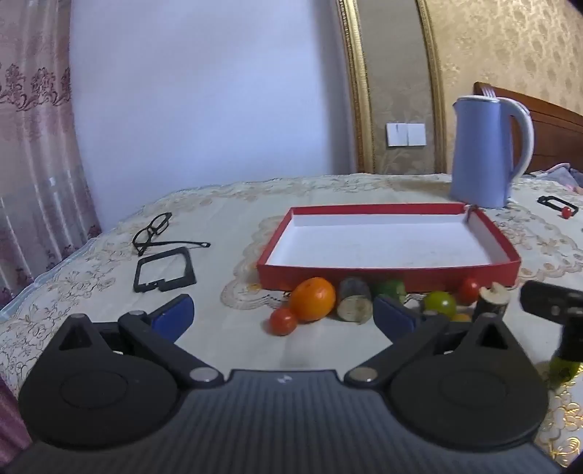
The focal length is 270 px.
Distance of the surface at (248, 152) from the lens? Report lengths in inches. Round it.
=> About 41 inches from the camera.
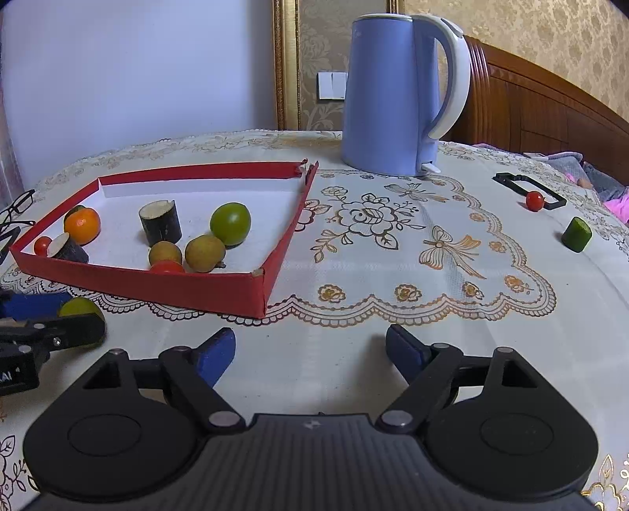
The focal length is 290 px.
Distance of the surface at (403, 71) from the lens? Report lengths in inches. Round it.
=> About 12 inches from the camera.
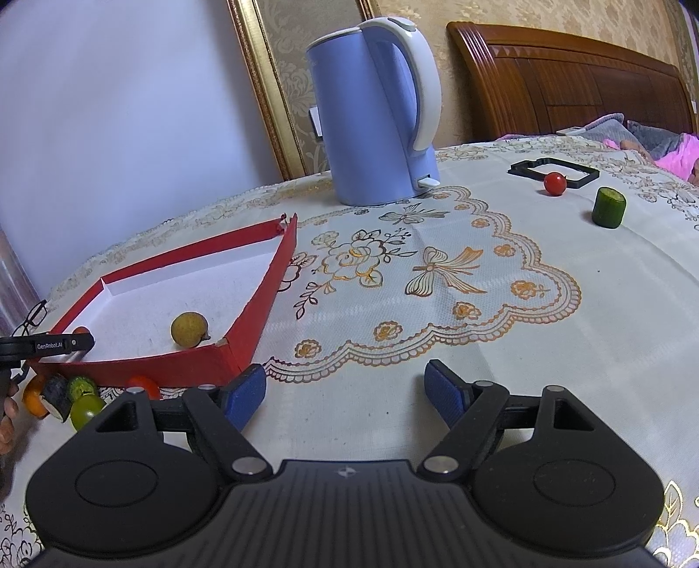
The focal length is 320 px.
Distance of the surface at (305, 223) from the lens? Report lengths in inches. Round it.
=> About 16 inches from the camera.
